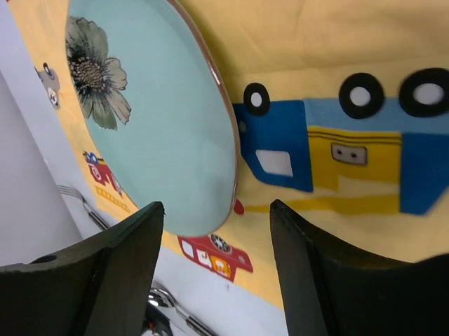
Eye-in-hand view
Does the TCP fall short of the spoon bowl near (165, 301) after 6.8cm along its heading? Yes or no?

no

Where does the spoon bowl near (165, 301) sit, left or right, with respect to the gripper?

Hmm, left.

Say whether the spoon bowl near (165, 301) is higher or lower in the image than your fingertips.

The spoon bowl near (165, 301) is lower in the image.

